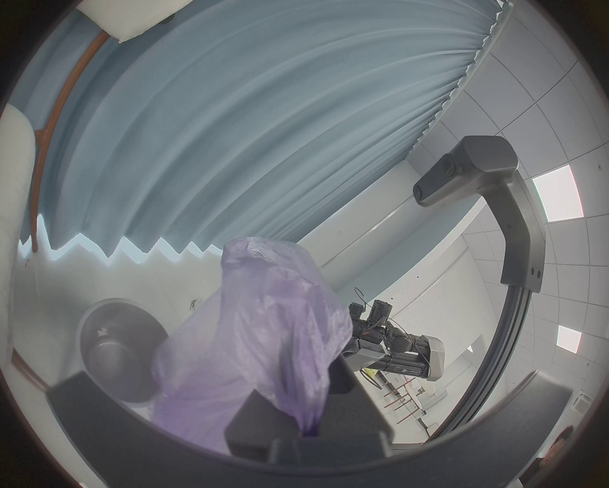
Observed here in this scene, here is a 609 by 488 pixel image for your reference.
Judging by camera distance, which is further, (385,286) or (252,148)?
(385,286)

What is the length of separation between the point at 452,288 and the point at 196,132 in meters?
3.669

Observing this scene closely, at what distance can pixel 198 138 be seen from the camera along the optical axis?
15.94 inches

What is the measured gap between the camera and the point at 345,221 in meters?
2.624

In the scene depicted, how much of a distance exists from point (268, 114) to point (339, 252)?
2.388m

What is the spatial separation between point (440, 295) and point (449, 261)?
0.609 m

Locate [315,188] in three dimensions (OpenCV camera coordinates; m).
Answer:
(0.084, -0.443, 1.261)

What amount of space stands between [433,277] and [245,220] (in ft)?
9.646

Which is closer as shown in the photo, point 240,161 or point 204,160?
point 204,160

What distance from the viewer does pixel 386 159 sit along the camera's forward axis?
5.689ft

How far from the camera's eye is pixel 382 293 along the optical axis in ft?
4.920

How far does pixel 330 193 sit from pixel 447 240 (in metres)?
1.351

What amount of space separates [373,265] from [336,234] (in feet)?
2.603

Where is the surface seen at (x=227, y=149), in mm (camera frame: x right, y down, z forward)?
(-250, -309, 457)

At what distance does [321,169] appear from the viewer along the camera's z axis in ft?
3.397

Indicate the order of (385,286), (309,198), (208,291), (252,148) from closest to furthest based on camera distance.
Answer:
(252,148), (208,291), (309,198), (385,286)

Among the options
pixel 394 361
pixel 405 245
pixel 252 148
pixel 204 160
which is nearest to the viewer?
pixel 394 361

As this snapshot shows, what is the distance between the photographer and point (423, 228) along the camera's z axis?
2.210 m

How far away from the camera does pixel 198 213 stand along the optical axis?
0.659m

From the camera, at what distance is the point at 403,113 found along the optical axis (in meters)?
0.901

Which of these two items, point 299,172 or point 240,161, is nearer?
point 240,161

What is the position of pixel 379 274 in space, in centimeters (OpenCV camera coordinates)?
(96.9, 39.0, 200.4)

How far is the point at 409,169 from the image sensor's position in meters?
2.445
